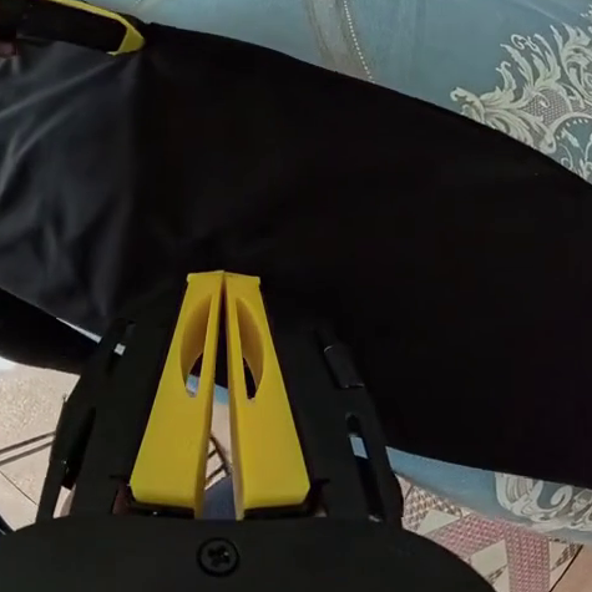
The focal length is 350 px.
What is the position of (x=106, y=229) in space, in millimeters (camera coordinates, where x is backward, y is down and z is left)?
(-201, -44, 122)

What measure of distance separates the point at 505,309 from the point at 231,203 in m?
0.177

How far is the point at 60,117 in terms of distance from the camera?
21.8 centimetres

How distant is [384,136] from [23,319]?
464mm

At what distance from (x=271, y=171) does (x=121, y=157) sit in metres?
0.105

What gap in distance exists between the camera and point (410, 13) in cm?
22.6

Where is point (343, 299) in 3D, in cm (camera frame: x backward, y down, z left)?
(-19.9, 0.2, -2.7)

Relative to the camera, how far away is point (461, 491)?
0.633ft

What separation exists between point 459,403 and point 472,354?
0.028 metres

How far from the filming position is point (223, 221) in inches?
8.00

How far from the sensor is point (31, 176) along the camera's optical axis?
20.9 centimetres

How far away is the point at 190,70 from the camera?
0.214 metres

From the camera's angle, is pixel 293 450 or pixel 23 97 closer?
pixel 293 450

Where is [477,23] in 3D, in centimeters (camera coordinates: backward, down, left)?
(-22.2, -21.7, -16.5)

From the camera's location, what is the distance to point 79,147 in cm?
21.1

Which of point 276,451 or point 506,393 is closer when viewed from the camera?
point 276,451

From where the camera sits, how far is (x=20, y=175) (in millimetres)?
210

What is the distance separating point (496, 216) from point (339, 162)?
10.4cm

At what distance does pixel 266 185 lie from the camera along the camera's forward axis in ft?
0.673

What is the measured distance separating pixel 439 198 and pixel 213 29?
221mm
